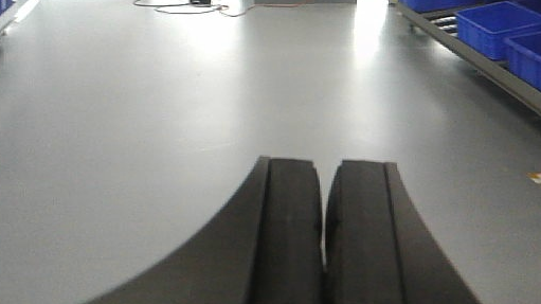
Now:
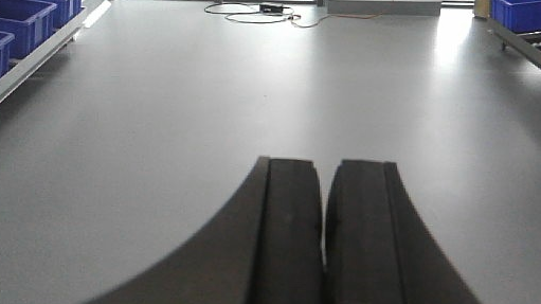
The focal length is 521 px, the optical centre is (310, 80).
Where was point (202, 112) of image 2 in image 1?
[140, 96]
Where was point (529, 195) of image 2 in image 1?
[431, 144]
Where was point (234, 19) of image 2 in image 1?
[164, 11]
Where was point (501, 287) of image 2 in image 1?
hidden
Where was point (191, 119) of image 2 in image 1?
[129, 102]
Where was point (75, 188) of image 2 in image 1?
[25, 164]
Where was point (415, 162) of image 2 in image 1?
[337, 126]
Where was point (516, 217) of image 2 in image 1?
[420, 162]
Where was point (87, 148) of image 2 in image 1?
[31, 132]
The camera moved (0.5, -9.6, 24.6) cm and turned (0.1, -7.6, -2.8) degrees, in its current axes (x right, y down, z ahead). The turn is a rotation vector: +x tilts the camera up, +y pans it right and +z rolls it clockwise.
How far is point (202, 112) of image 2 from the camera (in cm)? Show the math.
In image 1: (140, 96)
Lens distortion: small
Without the rotation = (140, 96) rotated by (-0.1, 7.6, 2.8) degrees = (213, 90)
Shift in y = 90 - 112 = -22 px
Pixels from centre = 90 - 80 = 10 px
Depth = (focal length * move down - pixels from centre * move ahead) / shift = (521 * (-9.6) - 10 * 24.6) / (-22) = (-5001.6 - 246) / (-22) = -5247.6 / (-22) = 238.5 cm
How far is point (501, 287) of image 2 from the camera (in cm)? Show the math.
In image 1: hidden, so can't triangulate
Depth ~ 138.3 cm
